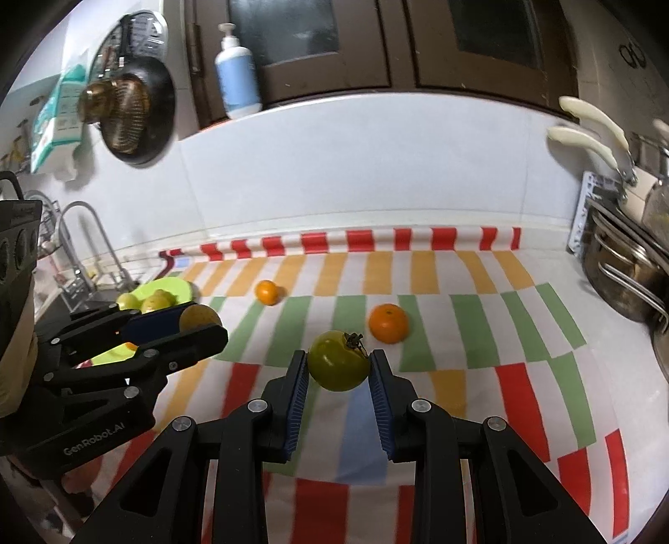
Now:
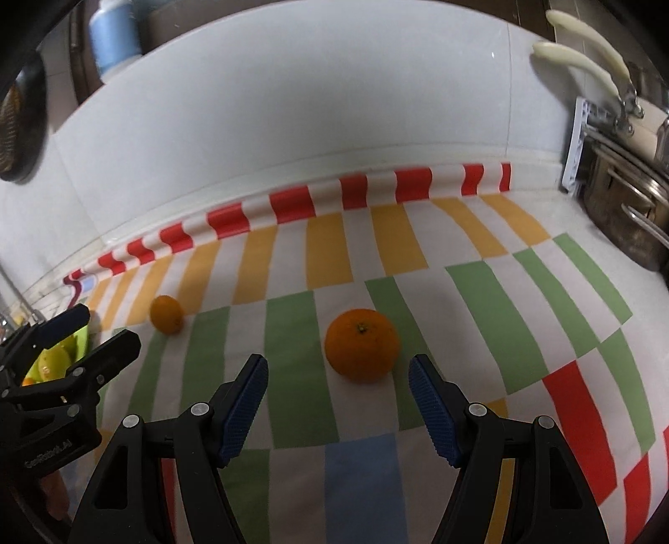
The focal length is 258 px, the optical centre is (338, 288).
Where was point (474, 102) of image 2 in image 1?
[496, 179]
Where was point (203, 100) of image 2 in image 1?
[309, 156]
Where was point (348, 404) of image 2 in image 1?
hidden
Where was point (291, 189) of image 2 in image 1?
[361, 230]
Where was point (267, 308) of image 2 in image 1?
[337, 301]
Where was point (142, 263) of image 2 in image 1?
[239, 257]
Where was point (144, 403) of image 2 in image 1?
[240, 343]
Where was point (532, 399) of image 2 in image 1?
[484, 376]
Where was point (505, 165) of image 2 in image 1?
[516, 229]
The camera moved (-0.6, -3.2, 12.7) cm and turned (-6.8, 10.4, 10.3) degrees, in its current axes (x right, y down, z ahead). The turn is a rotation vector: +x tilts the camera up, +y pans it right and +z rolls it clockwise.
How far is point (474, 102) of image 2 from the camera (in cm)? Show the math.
Same point in image 1: (496, 179)
Lens distortion: too large to triangulate
Depth by eye ≈ 20.8 cm
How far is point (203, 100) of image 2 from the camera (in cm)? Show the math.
Same point in image 1: (309, 156)
Lens distortion: too large to triangulate
Depth by eye ≈ 17.9 cm
